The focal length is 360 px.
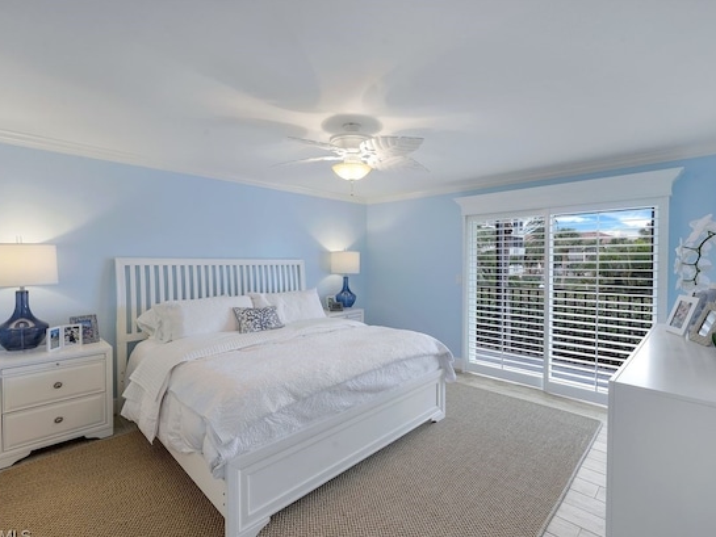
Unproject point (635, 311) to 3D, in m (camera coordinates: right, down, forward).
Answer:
(2.54, 0.40, 3.26)

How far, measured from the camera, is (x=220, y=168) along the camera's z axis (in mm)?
3794

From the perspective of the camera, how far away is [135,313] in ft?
11.0

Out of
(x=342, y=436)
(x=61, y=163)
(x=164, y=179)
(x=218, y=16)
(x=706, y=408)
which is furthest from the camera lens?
(x=164, y=179)

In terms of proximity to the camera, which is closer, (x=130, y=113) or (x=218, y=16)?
(x=218, y=16)

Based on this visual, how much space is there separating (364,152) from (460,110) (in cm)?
70

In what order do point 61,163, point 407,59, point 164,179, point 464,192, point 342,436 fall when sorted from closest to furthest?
point 407,59
point 342,436
point 61,163
point 164,179
point 464,192

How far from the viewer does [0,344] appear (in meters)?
2.66

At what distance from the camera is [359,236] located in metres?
5.51

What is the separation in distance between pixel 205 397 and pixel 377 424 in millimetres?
1221

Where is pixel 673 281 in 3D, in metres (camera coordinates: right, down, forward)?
(2.75, 0.12, 3.11)

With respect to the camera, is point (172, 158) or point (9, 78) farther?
point (172, 158)

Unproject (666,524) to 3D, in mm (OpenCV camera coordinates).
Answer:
(1046, 868, 1197)

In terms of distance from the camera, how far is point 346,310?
486 cm

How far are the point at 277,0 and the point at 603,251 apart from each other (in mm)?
3473

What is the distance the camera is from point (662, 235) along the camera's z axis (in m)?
3.13

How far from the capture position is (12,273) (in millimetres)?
2495

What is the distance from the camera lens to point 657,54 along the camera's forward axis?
1685mm

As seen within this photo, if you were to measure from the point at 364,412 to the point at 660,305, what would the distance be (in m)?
2.78

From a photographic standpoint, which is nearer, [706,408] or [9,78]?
[706,408]

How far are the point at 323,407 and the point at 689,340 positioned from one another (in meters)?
2.12

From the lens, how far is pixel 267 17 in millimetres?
1463

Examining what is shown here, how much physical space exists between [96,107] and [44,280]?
131cm
